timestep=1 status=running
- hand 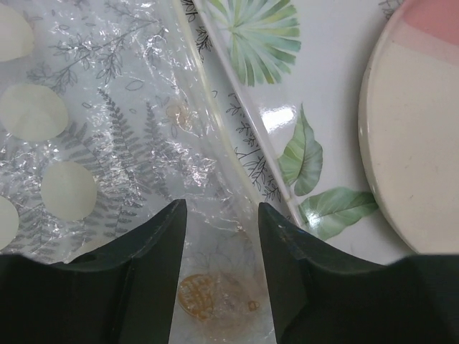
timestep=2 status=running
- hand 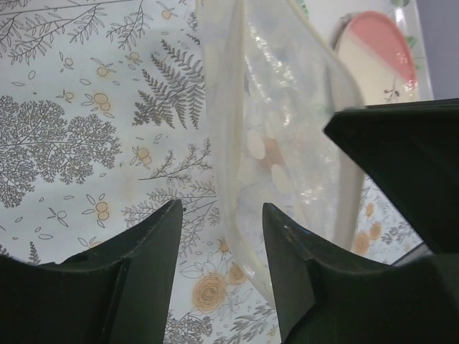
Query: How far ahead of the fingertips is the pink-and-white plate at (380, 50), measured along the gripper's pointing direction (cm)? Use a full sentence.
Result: Only counting the approach direction, the pink-and-white plate at (380, 50) is forward of the fingertip plane by 33.2 cm.
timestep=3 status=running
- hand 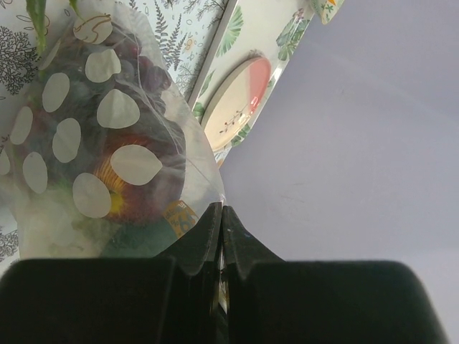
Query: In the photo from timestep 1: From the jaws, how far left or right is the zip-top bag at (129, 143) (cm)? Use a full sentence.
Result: To be in line with the zip-top bag at (129, 143), the fingertips should slide 5.4 cm to the left.
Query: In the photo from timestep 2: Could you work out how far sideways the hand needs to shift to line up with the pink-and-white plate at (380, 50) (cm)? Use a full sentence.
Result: The left/right gap between the gripper fingers and the pink-and-white plate at (380, 50) measures 23.6 cm to the right.
